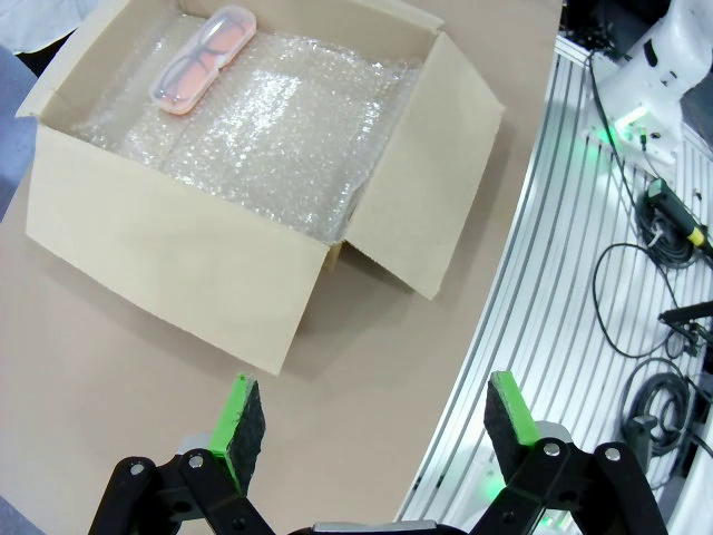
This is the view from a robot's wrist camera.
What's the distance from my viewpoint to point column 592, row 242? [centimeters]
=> Approximately 59.7 cm
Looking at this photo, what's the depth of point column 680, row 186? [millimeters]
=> Approximately 645 mm
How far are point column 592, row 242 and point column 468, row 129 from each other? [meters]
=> Approximately 0.370 m
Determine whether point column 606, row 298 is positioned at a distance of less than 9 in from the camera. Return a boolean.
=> False
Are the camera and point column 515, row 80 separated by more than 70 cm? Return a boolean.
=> False
